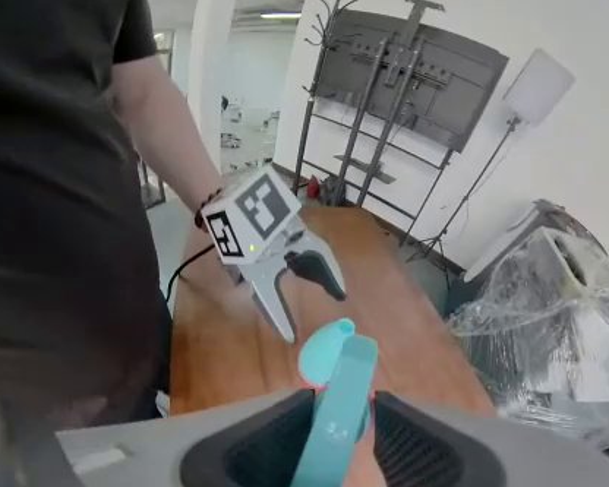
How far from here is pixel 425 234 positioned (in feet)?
5.246

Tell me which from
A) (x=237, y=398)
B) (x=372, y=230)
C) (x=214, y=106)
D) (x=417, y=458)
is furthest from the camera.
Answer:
(x=214, y=106)

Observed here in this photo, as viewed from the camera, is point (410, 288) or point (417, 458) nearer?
point (417, 458)

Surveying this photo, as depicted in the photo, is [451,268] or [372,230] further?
[451,268]

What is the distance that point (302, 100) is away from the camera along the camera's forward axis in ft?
6.472

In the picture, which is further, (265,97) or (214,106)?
(265,97)

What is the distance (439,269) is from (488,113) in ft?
4.067

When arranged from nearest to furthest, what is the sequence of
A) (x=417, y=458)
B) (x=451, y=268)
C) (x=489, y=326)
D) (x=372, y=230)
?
(x=417, y=458), (x=489, y=326), (x=372, y=230), (x=451, y=268)

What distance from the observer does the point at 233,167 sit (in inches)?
108.48

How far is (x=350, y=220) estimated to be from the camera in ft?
2.389

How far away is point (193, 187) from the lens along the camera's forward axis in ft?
0.943

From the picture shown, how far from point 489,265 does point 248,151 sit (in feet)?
10.510

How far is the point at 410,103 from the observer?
1.180 meters

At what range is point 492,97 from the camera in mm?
945

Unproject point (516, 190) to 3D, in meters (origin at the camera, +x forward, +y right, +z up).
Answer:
(1.066, 1.358, 0.415)

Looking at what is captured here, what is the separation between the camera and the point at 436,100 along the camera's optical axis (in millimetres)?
1089

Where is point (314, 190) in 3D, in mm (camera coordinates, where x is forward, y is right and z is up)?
(2237, 88, 530)

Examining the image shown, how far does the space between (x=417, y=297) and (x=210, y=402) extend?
0.503 m

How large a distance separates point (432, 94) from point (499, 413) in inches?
62.07

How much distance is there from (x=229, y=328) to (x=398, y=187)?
158.7 centimetres

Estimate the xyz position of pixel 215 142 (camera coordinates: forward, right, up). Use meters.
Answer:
(2.008, -0.831, 0.943)

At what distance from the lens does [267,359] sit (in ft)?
1.127

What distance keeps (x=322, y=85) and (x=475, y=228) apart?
4.943 feet
